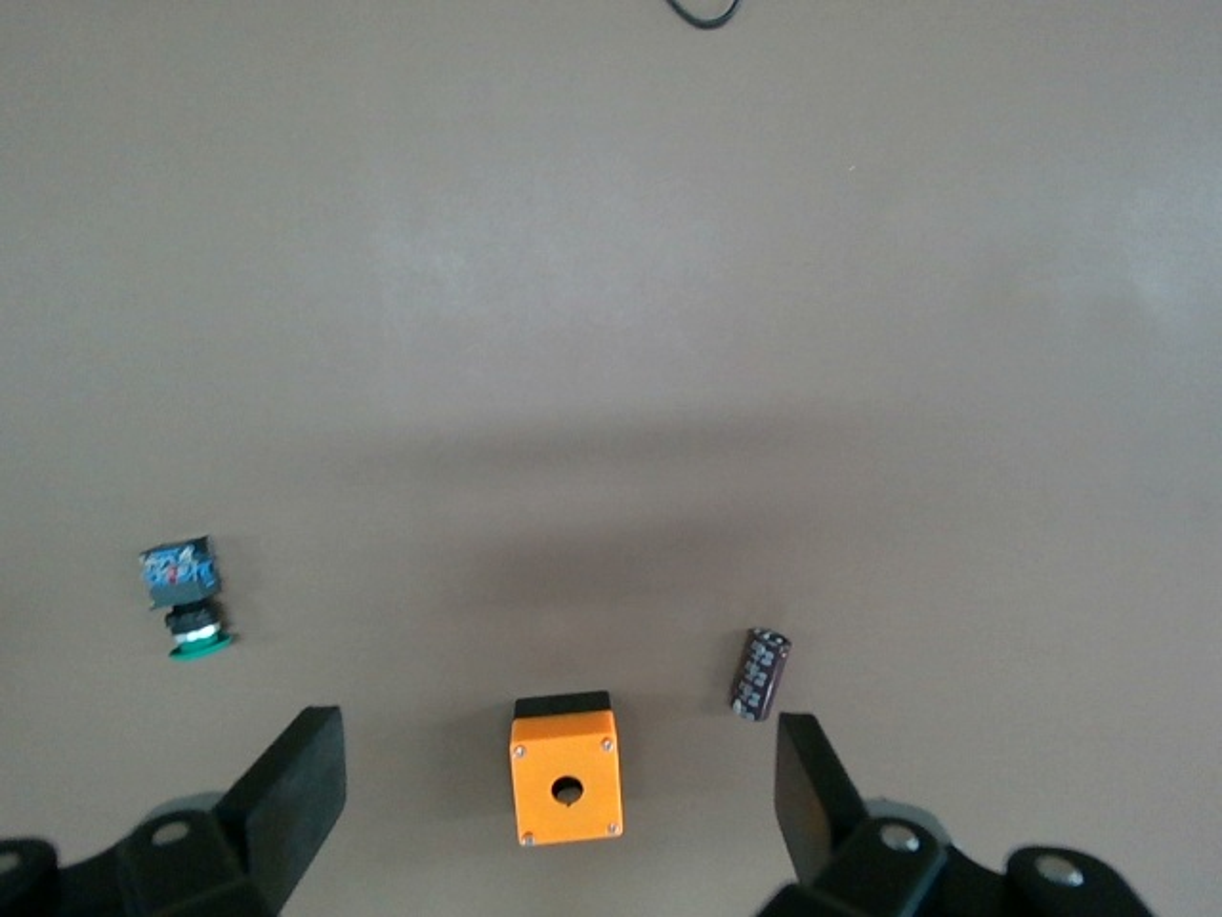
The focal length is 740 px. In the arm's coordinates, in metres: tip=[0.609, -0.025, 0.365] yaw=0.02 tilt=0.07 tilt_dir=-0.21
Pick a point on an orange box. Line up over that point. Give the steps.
Orange box: pixel (562, 736)
Where the gripper would land: (559, 478)
Gap right in the picture ≈ -0.003 m
Gap up in the picture ≈ -0.168 m
Picture right, in the arm's axes = (cos(yaw), sin(yaw)) = (cos(0.02), sin(0.02)) = (1.000, 0.020)
Picture up, in the arm's axes = (-sin(yaw), cos(yaw)) = (-0.020, 1.000)
Move = gap right × picture right + gap up × picture up = -0.003 × (1.000, 0.020) + (-0.168) × (-0.020, 1.000) = (0.000, -0.168) m
Goal = tip + move = (0.609, -0.025) + (0.000, -0.168) = (0.609, -0.193) m
Distance to move = √(0.000² + (-0.168)²) = 0.168 m
Already lined up (within 0.02 m)? 0.168 ≥ 0.02, so no
